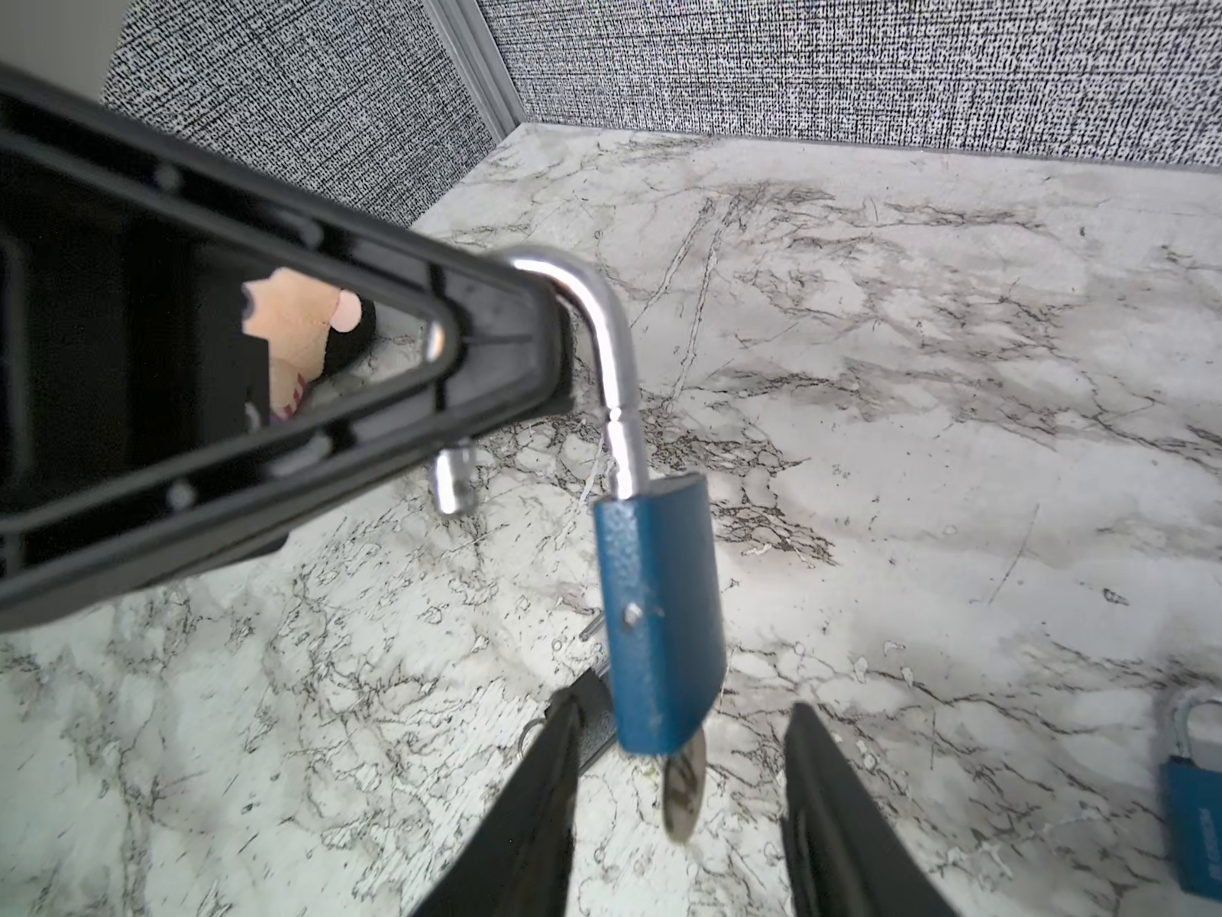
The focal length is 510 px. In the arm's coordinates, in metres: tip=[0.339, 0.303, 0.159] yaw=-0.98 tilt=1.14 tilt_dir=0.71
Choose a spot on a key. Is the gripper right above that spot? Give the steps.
Key: pixel (684, 785)
Where the gripper would land: (681, 732)
Error right in the image ≈ 0.002 m
Error up in the image ≈ -0.008 m
Image right, in the arm's axes = (cos(yaw), sin(yaw)) = (cos(-0.98), sin(-0.98)) = (0.557, -0.830)
Image up, in the arm's axes = (-sin(yaw), cos(yaw)) = (0.830, 0.557)
Move = error right * image right + error up * image up = 0.002 * (0.557, -0.830) + (-0.008) * (0.830, 0.557) = (-0.006, -0.006) m
Goal = tip + move = (0.339, 0.303) + (-0.006, -0.006) = (0.333, 0.297) m
Distance to move = sqrt((-0.006)^2 + (-0.006)^2) = 0.008 m
Lined up (within 0.02 m)? 0.008 < 0.02, so yes
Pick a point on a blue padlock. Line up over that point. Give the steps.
Blue padlock: pixel (660, 617)
Where the gripper would land: (681, 732)
Error right in the image ≈ 0.006 m, ignoring height (the point only appears left of the landing spot because of the viewpoint)
Error up in the image ≈ 0.008 m
Image right, in the arm's axes = (cos(yaw), sin(yaw)) = (cos(-0.98), sin(-0.98)) = (0.557, -0.830)
Image up, in the arm's axes = (-sin(yaw), cos(yaw)) = (0.830, 0.557)
Move = error right * image right + error up * image up = 0.006 * (0.557, -0.830) + 0.008 * (0.830, 0.557) = (0.010, -0.001) m
Goal = tip + move = (0.339, 0.303) + (0.010, -0.001) = (0.349, 0.302) m
Distance to move = sqrt(0.010^2 + (-0.001)^2) = 0.010 m
Already lined up (within 0.02 m)? 0.010 < 0.02, so yes
